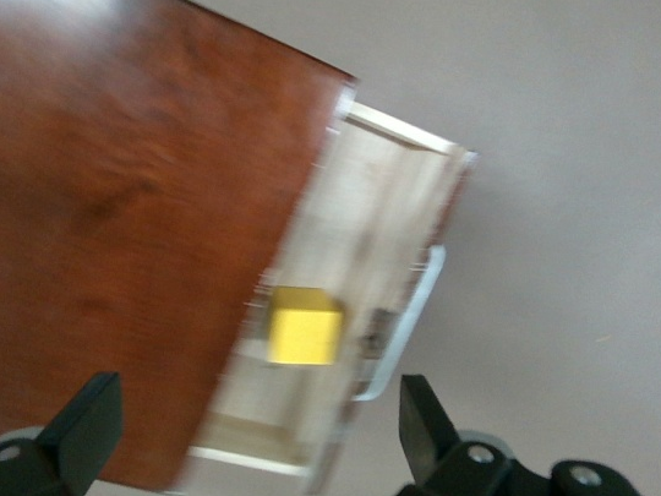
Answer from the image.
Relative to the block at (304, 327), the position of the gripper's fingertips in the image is lower.
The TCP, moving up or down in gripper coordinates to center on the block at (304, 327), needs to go 5 cm down.
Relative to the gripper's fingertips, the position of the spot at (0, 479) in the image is lower.
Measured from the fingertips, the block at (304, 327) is 23 cm away.
